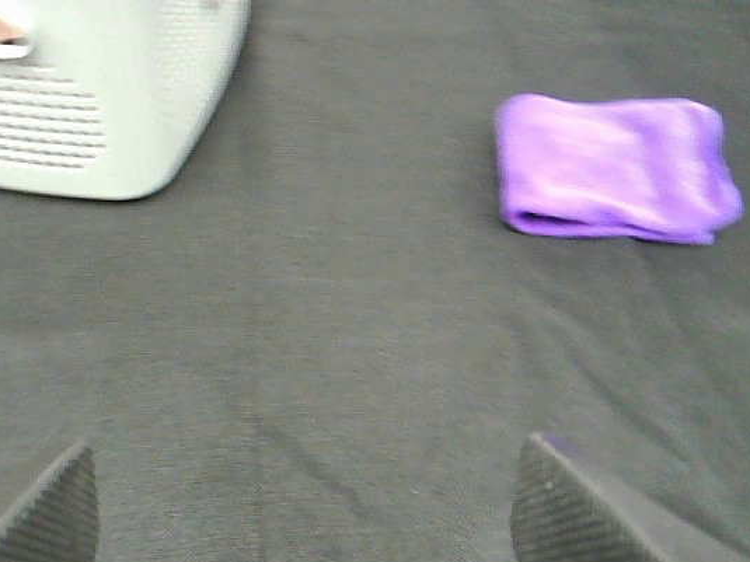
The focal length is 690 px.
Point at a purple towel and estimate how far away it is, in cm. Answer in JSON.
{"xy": [637, 168], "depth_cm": 54.6}
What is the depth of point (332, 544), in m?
0.37
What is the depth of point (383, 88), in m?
0.63
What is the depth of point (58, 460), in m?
0.10
